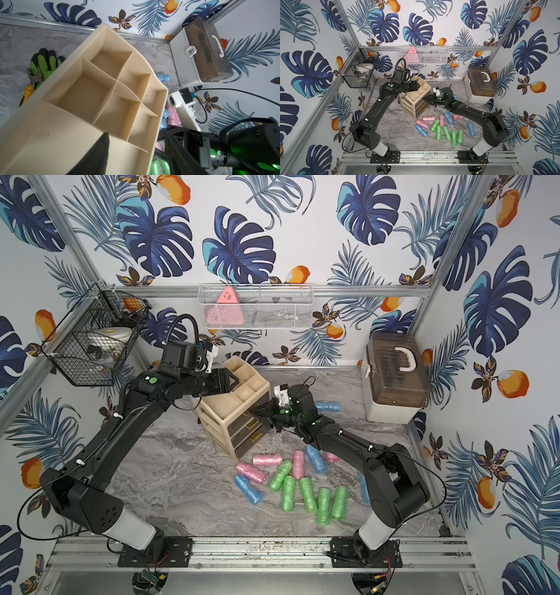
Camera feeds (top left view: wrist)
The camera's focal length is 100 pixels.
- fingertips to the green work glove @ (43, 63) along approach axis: 23.5 centimetres.
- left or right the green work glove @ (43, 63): Left.
